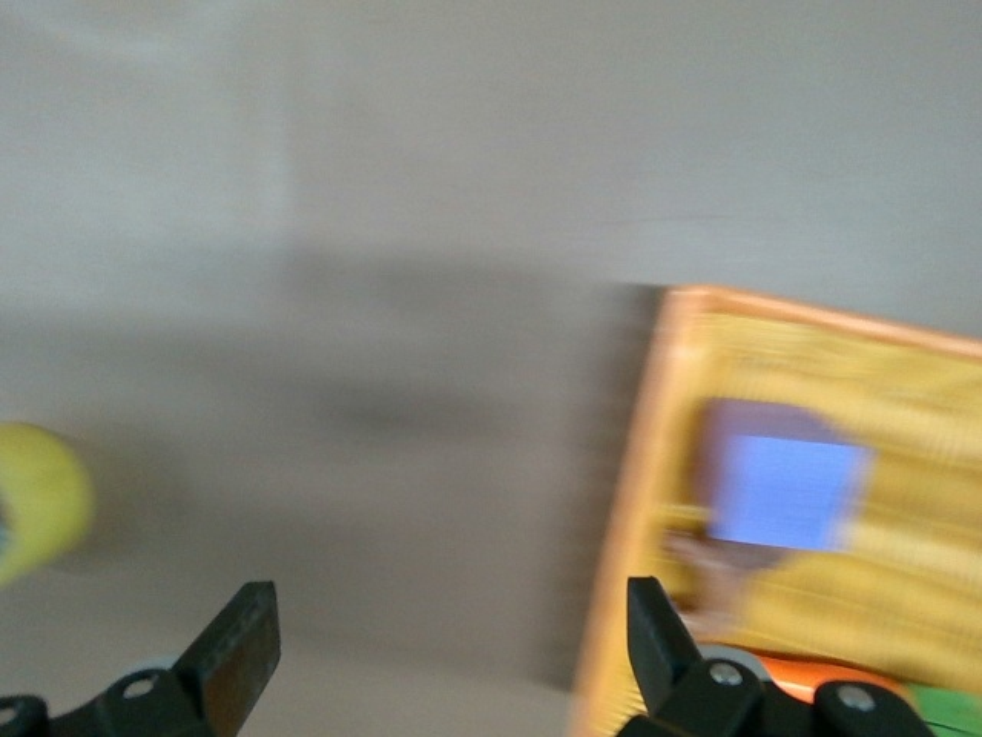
fingertips to the purple cube seen at [787, 492], forward component along the tool axis only (cm)?
Answer: 13.0 centimeters
Left of the end effector or right of it, where's the purple cube seen at [787, 492]?
Answer: right
